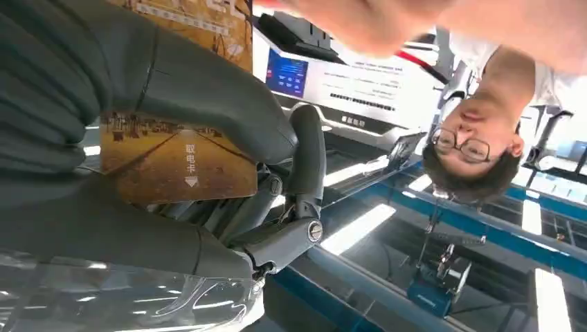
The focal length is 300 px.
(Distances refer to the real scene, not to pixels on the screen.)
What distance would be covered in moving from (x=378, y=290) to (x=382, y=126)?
18.358ft

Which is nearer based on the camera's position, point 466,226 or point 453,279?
point 453,279

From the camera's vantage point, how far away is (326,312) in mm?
2291

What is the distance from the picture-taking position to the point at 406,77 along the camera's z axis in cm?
674.1

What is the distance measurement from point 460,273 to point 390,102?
581.8 centimetres

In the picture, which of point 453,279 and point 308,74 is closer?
point 453,279

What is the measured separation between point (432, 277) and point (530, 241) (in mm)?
2343

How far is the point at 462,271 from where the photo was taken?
73.21 inches

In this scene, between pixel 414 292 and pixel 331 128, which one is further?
pixel 331 128

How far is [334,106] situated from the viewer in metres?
7.882

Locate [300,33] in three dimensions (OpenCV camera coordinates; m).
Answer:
(0.027, -0.542, 1.198)

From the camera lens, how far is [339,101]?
7767 millimetres

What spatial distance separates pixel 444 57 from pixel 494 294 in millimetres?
2429

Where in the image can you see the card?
(176, 162)

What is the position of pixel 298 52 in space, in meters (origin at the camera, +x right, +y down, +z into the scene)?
(0.020, -0.447, 1.149)

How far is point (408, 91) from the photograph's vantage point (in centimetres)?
681.0

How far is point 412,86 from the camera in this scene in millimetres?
6727

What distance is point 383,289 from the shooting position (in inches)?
90.17
